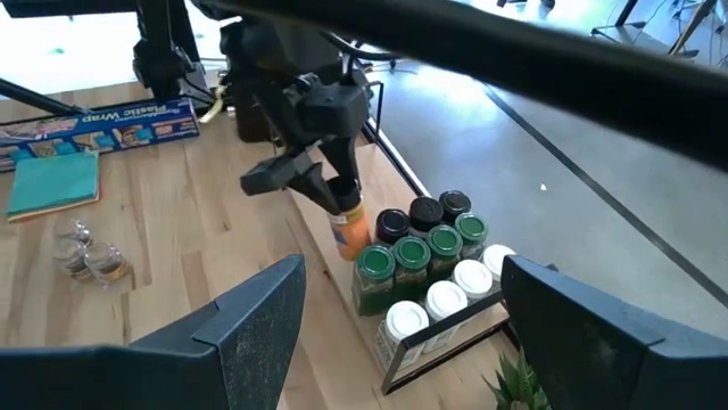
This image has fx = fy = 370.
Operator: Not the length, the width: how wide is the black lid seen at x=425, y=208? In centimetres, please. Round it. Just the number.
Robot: 4
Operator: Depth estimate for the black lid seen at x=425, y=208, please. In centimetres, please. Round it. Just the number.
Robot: 48
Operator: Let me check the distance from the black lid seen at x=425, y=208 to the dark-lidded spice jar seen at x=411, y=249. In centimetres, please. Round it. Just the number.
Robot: 7
